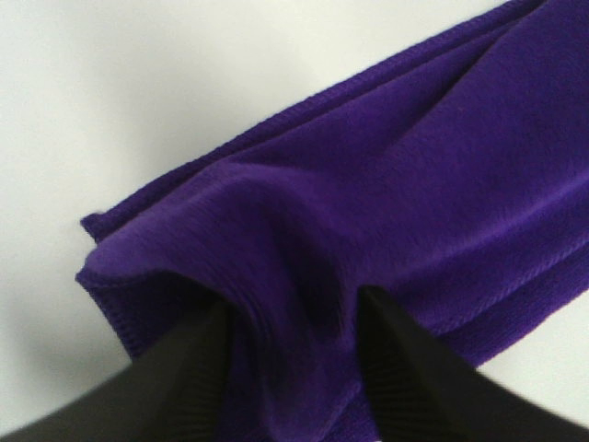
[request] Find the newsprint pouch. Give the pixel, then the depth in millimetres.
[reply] Not in this picture.
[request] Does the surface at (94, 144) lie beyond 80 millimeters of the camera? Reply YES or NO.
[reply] YES.
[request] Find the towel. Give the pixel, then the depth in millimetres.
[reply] (386, 212), 143 millimeters
